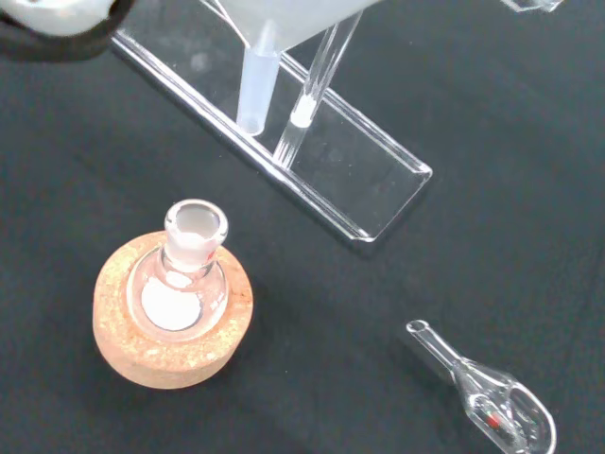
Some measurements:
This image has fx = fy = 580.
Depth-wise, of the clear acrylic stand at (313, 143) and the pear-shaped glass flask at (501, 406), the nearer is the pear-shaped glass flask.
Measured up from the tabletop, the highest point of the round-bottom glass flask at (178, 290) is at 8.6 cm.
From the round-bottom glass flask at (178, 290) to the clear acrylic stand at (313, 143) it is 18.3 cm.
